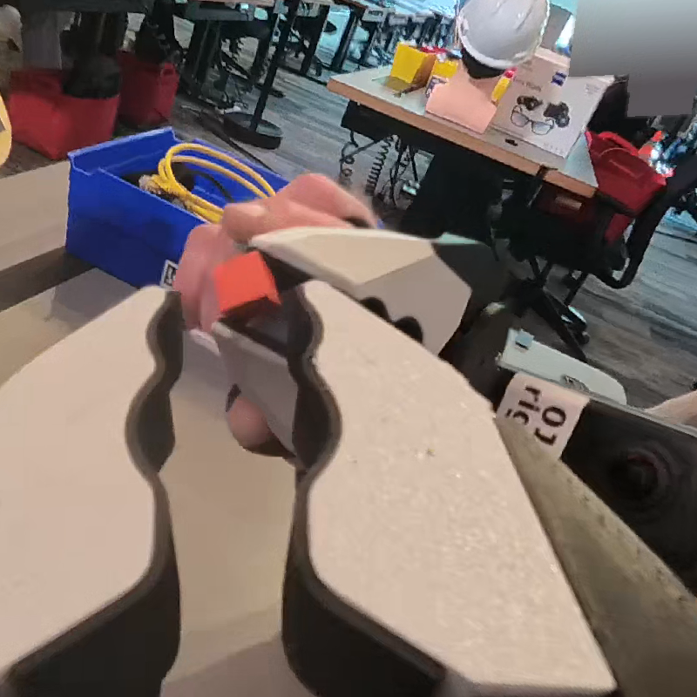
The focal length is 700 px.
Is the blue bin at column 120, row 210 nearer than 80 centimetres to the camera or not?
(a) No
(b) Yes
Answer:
(b) Yes
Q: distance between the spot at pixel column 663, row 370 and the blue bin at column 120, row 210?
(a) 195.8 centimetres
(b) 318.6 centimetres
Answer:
(b) 318.6 centimetres
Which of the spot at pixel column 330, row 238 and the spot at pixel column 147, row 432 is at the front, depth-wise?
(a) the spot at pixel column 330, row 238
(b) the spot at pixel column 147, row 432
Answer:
(b) the spot at pixel column 147, row 432
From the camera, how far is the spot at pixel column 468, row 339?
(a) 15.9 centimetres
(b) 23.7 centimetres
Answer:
(b) 23.7 centimetres
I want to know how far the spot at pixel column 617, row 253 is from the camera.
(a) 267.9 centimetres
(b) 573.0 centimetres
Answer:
(a) 267.9 centimetres
